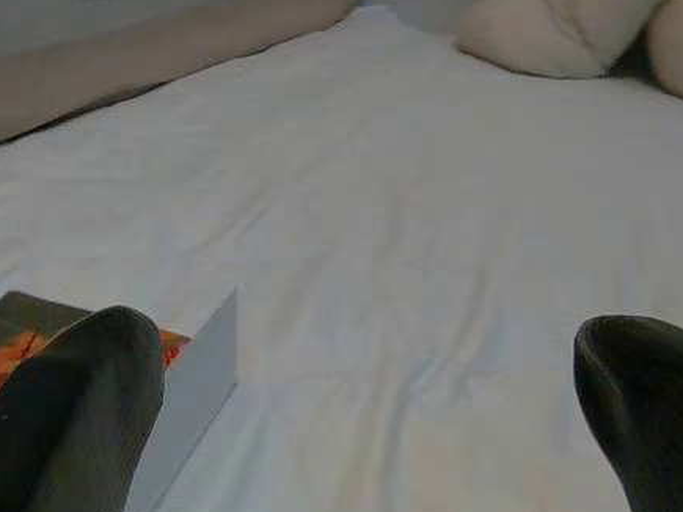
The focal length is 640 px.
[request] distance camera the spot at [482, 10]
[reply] 0.944 m.
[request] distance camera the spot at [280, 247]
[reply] 0.469 m.
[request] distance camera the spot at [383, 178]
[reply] 0.586 m.
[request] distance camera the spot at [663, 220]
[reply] 0.582 m.
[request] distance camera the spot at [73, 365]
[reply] 0.075 m.
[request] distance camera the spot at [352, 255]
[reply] 0.471 m.
